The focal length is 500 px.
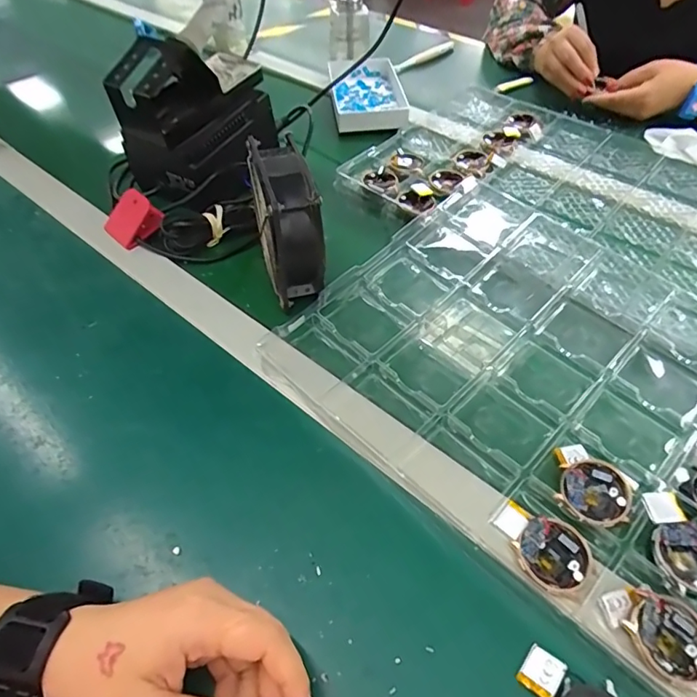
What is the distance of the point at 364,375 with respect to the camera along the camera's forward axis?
416 millimetres

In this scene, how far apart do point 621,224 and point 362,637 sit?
1.626 ft

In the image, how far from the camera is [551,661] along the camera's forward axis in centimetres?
28.2

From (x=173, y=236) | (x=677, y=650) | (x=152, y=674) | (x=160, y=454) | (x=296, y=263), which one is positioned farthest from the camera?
(x=173, y=236)

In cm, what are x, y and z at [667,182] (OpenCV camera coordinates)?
(37.2, -19.4, 58.8)

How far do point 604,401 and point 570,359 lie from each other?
0.04 metres

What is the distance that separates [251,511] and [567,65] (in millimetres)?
730

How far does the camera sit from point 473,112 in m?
0.72

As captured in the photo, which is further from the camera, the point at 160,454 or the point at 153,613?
the point at 160,454

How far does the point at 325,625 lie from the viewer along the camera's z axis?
0.30 m

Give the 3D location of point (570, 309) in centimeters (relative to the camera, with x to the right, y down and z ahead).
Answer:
(20.2, -3.5, 45.9)

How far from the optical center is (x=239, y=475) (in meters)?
0.36

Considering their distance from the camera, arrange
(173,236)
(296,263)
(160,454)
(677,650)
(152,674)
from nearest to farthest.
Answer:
1. (152,674)
2. (677,650)
3. (160,454)
4. (296,263)
5. (173,236)

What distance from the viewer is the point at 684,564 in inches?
12.52

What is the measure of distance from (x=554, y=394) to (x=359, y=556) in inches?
8.30

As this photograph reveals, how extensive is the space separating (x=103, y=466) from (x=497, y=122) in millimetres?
631

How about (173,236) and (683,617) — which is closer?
(683,617)

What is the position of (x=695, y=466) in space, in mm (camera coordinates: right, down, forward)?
(247, 84, 360)

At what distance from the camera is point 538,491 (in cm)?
34.8

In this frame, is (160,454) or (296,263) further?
(296,263)

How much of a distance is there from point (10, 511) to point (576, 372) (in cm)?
44.5

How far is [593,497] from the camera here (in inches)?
13.59

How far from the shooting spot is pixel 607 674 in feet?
0.92
